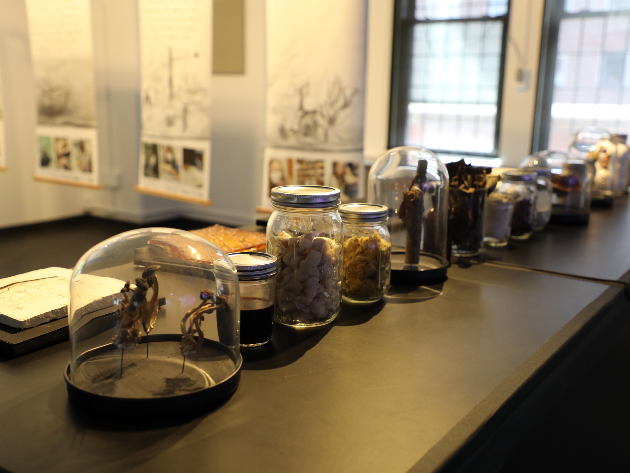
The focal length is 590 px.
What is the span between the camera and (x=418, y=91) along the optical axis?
5459mm

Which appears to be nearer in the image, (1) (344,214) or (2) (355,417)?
(2) (355,417)

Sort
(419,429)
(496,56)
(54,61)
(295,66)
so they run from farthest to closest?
(496,56) → (54,61) → (295,66) → (419,429)

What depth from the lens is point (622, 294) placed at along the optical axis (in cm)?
115

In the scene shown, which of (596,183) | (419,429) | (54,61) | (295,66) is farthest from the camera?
(54,61)

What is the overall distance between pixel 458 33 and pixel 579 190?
3.73 m

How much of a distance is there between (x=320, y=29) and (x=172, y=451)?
9.87 ft

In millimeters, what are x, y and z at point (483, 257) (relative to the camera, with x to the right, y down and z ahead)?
(394, 49, 1385)

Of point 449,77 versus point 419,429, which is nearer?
point 419,429

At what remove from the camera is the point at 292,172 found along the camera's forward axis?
3606 millimetres

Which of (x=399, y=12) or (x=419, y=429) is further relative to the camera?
(x=399, y=12)

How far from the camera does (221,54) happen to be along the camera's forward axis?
506cm

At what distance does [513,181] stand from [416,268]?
514 millimetres

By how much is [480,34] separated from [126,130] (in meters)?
3.09

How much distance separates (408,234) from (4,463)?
818mm

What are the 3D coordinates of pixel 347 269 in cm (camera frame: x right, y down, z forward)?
(6, 6, 101)

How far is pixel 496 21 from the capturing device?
16.1ft

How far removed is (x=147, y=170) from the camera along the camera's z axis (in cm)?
411

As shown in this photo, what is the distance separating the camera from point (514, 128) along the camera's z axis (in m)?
4.91

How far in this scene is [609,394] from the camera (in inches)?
52.9

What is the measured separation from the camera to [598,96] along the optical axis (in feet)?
15.7

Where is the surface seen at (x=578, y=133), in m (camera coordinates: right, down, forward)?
(1.11, -0.43, 2.50)

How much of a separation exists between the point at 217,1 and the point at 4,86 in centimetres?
183
